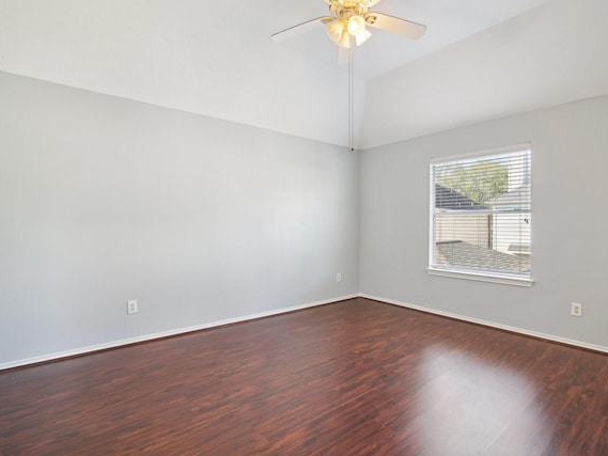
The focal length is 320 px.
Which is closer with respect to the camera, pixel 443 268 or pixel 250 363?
pixel 250 363

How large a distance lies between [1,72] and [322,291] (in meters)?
4.05

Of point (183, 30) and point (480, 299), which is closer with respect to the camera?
point (183, 30)

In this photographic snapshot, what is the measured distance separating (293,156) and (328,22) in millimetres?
2188

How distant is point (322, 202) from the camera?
4674mm

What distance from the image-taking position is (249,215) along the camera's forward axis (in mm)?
3929

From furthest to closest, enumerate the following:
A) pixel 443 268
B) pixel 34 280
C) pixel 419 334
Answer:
1. pixel 443 268
2. pixel 419 334
3. pixel 34 280

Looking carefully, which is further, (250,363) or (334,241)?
(334,241)

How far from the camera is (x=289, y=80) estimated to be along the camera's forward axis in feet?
11.9

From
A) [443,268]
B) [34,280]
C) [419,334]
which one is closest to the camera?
[34,280]

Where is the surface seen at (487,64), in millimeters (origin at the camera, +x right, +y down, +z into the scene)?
(1816, -1612, 3072)

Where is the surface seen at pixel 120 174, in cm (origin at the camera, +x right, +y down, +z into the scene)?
(-176, -51, 308)

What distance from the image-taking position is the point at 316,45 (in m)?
3.23

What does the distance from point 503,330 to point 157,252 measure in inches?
151

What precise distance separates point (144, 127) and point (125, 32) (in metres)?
0.83

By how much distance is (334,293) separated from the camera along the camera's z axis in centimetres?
486

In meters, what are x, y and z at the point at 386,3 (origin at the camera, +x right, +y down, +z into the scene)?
(0.67, -1.81, 2.53)

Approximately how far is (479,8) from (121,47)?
3006mm

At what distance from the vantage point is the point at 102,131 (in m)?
2.99

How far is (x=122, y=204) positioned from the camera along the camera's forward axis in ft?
10.2

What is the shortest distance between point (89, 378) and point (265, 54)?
3277 mm

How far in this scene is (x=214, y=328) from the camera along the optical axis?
143 inches

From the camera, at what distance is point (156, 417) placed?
6.51 ft
